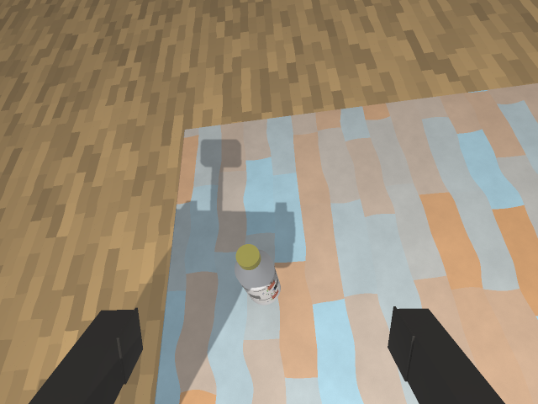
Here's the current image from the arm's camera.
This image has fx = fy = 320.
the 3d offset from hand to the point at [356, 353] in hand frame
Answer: right 0.132 meters, down 0.255 meters, forward 0.261 meters
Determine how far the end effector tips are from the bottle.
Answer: approx. 0.280 meters
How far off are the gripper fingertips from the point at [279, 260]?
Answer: approx. 0.416 meters
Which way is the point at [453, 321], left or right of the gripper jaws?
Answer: right
